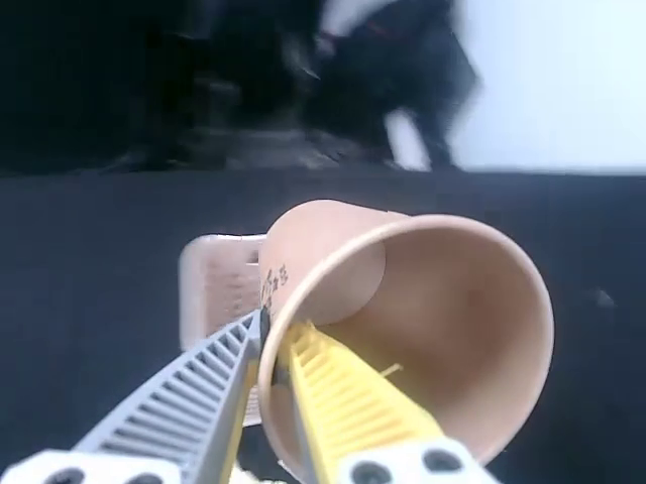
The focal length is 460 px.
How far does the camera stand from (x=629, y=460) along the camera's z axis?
38.3 centimetres

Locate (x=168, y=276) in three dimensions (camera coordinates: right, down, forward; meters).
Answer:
(-0.132, 0.037, 0.420)

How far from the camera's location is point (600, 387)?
0.415 meters

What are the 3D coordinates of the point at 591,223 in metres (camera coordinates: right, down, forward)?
(0.317, -0.015, 0.522)

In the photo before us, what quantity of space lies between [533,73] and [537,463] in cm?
75.9

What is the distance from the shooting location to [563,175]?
0.560 metres

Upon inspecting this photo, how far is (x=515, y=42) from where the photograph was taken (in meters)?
0.921

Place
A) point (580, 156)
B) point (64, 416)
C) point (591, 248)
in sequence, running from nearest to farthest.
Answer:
1. point (64, 416)
2. point (591, 248)
3. point (580, 156)

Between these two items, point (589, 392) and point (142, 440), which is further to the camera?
point (589, 392)

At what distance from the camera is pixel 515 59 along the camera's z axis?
92.9cm

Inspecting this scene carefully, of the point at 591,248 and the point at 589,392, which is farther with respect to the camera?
the point at 591,248

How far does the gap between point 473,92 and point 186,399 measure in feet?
3.684

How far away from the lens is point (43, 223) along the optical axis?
1.432ft

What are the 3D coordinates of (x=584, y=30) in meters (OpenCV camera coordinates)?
(0.456, -0.343, 0.766)

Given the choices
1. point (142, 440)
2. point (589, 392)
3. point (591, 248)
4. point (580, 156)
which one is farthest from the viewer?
point (580, 156)

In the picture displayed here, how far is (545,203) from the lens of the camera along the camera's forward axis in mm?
530

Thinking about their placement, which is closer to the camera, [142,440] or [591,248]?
[142,440]

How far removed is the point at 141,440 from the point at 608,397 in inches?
17.93

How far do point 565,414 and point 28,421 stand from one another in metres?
0.434

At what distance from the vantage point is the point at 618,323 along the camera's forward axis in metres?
0.454

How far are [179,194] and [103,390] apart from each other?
0.656ft

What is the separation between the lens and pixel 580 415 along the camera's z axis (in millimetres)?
399

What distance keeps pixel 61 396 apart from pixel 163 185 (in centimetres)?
21.8
